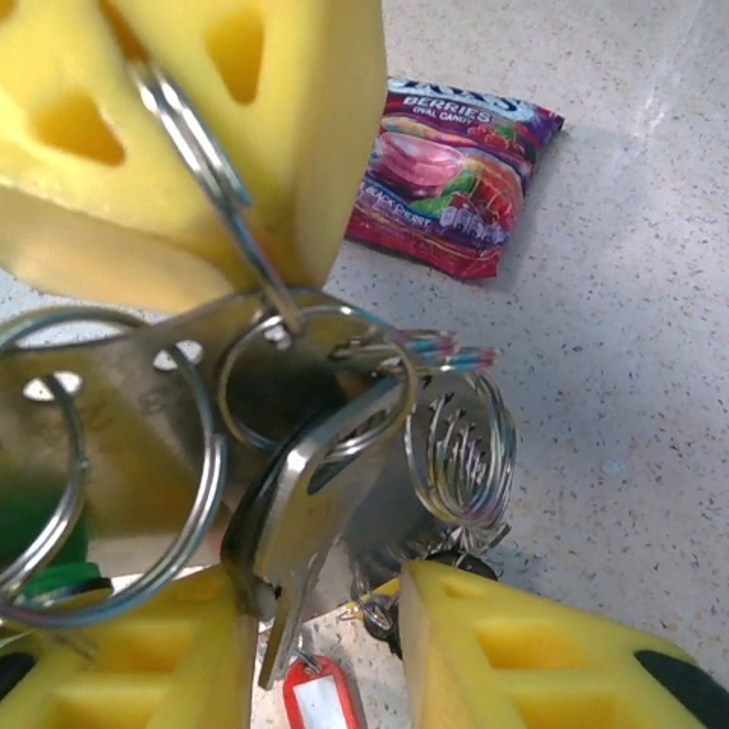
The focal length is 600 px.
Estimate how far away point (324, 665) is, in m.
0.207
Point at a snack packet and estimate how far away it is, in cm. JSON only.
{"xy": [454, 175], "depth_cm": 32.5}
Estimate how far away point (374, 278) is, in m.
0.318
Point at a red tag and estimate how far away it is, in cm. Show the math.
Pixel: (310, 702)
Edges: (281, 691), (357, 691)
Apparent size = 357 - 281 = 76 px
True size ~ 2.6 cm
Depth = focal length * true size / apparent size = 600 * 2.6 / 76 = 20.5 cm
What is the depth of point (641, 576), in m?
0.227
